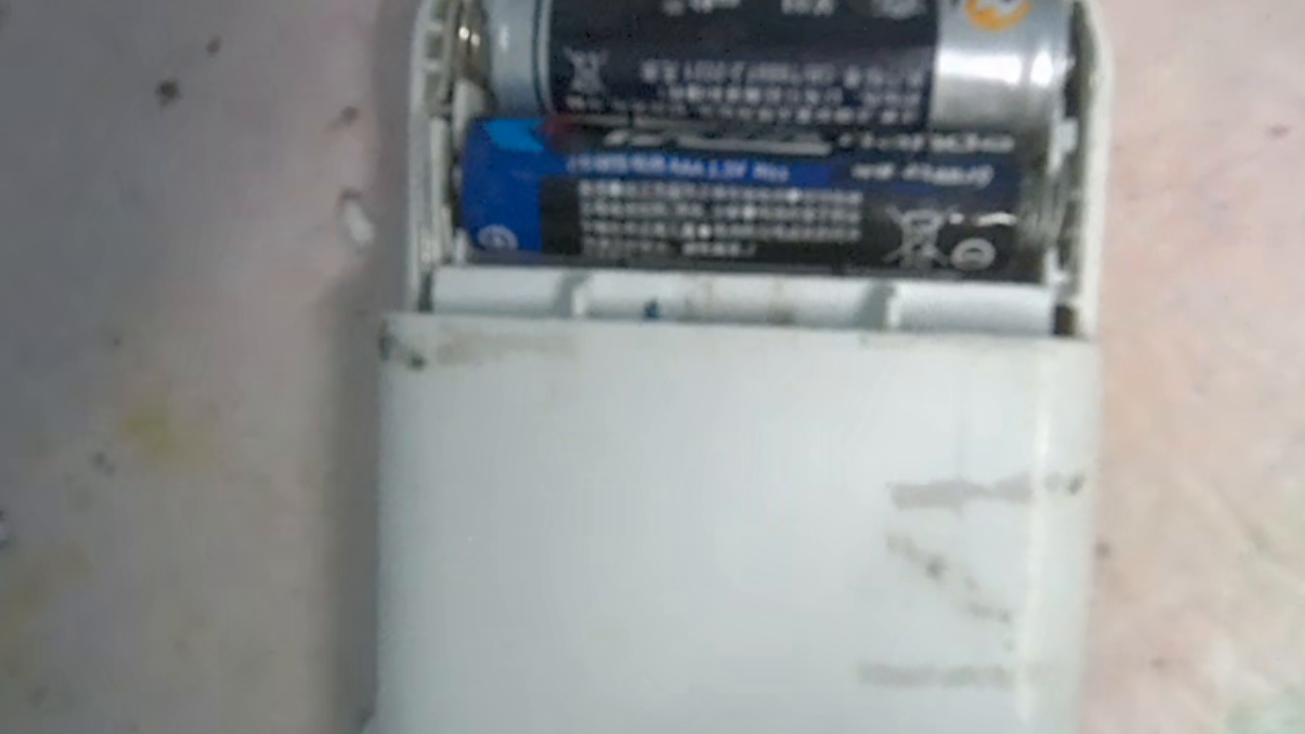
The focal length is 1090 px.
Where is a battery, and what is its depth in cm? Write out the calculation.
Pixel: (594, 46)
Edge pixels: (476, 43), (1073, 60)
Apparent size = √((1073 − 476)² + (60 − 43)²) = 597 px
True size ≈ 4.5 cm
Distance = focal length × true size / apparent size = 1090 × 4.5 / 597 = 8.2 cm
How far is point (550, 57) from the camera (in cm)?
8.4
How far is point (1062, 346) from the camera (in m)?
0.078
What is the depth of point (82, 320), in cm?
10.0
